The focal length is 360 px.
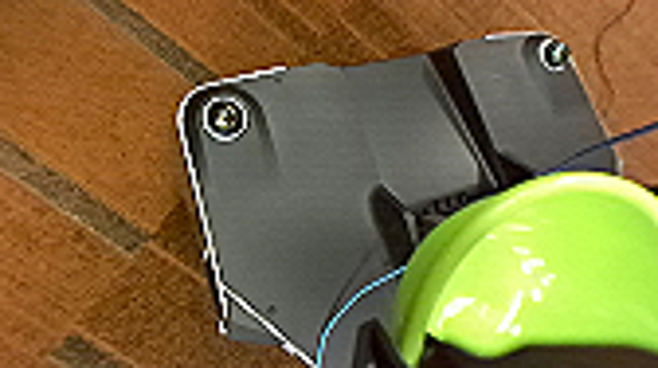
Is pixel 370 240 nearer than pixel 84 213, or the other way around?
pixel 370 240

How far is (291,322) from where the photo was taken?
393mm

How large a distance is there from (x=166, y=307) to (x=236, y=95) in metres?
0.432

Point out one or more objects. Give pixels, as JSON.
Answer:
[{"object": "lime-green bowl", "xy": [534, 268]}]

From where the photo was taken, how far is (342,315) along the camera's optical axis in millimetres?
404

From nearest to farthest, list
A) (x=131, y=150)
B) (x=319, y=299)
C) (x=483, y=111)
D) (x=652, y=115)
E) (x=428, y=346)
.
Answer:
(x=428, y=346), (x=319, y=299), (x=483, y=111), (x=131, y=150), (x=652, y=115)

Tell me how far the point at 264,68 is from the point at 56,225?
0.480m

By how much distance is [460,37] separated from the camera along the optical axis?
900mm

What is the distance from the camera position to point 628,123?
101.9 cm

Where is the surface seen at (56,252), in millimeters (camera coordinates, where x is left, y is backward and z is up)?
(470, -612, -119)

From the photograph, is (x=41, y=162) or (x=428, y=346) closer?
(x=428, y=346)

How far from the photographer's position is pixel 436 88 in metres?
0.563

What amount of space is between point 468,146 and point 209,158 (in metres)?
0.378

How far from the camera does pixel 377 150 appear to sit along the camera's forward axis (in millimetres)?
497

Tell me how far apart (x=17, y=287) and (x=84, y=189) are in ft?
0.618

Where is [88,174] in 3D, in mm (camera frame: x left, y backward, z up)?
(432, -636, 17)

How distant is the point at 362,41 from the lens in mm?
825

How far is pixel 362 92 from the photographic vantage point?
0.520 m
